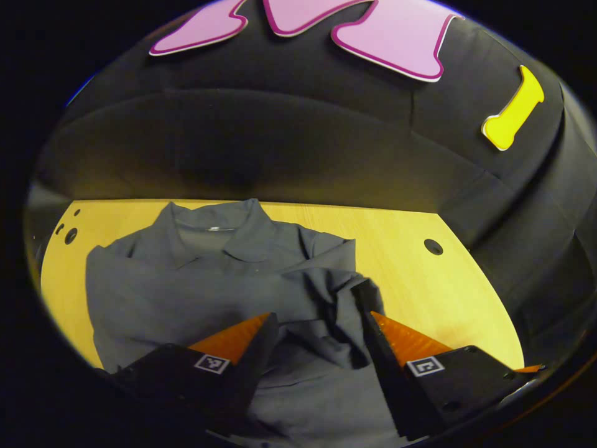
[request] between the spot at pixel (443, 167) and the spot at pixel (220, 145) which is further from camera
[reply] The spot at pixel (443, 167) is farther.
[request] Depth estimate for the spot at pixel (188, 116), please.
[reply] The camera is 189mm from the spot at pixel (188, 116).
[request] What depth does the camera see the spot at pixel (334, 112) at?
[reply] Depth: 210mm.
